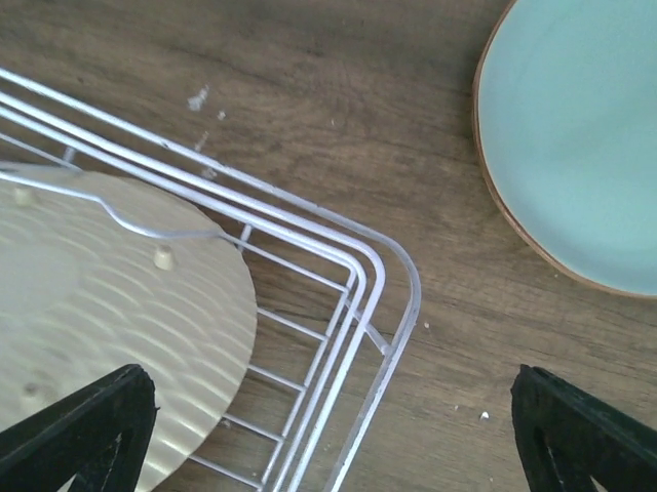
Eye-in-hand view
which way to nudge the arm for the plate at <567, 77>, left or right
right
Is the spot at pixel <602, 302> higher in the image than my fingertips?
yes
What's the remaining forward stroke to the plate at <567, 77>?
17.7 cm
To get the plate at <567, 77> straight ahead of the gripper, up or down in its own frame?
up
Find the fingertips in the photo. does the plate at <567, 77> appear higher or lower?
higher
